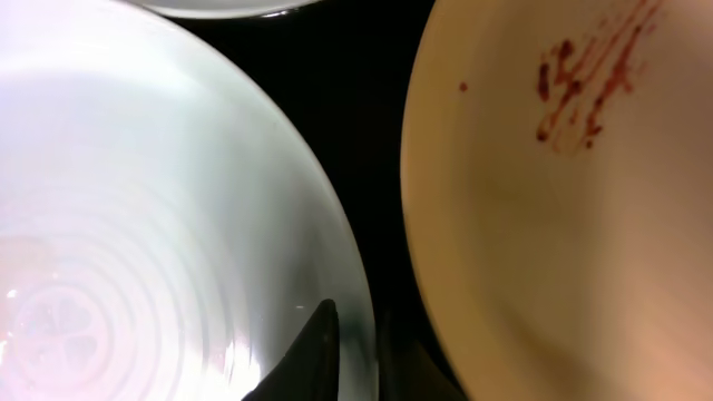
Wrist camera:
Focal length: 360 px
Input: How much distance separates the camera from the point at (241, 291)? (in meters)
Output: ~0.104 m
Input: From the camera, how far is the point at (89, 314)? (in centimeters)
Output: ~10.9 cm
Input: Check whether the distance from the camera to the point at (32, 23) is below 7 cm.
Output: No
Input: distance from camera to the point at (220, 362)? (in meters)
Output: ~0.105 m
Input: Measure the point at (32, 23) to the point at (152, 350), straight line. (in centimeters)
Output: ~10.3 cm
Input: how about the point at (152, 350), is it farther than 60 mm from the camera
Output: Yes
